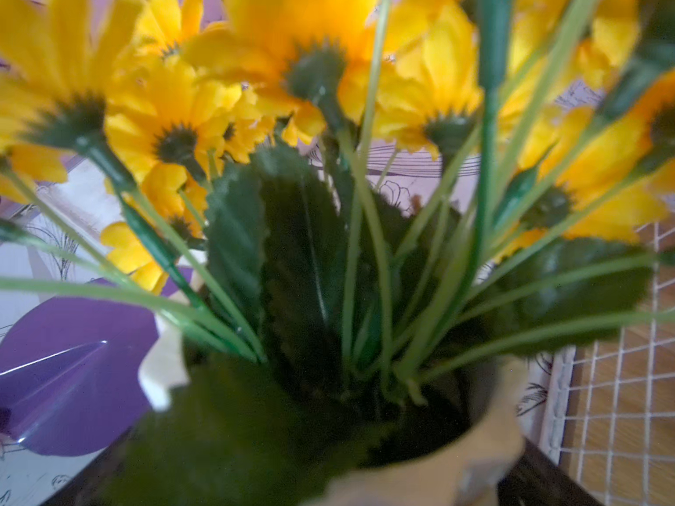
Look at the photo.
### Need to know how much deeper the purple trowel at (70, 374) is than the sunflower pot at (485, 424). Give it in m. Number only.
0.065

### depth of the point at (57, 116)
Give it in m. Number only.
0.061

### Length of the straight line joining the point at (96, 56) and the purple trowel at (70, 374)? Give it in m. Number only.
0.129

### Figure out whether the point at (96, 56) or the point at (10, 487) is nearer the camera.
point at (96, 56)

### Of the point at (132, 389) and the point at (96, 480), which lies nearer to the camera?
point at (96, 480)

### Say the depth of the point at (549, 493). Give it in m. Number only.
0.066

